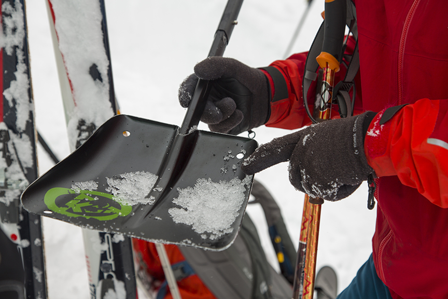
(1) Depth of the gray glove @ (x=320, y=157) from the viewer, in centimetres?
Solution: It's about 51.2 centimetres away.
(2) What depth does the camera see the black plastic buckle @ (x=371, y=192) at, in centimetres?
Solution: Looks like 54.7 centimetres.
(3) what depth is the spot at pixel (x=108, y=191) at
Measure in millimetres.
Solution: About 622 millimetres.
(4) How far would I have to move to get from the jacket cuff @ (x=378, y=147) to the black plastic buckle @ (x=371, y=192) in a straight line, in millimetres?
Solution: Somewhere around 99 millimetres.
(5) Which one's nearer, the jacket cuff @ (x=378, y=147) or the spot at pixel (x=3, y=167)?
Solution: That's the jacket cuff @ (x=378, y=147).
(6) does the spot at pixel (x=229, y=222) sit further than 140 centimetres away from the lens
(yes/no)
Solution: No
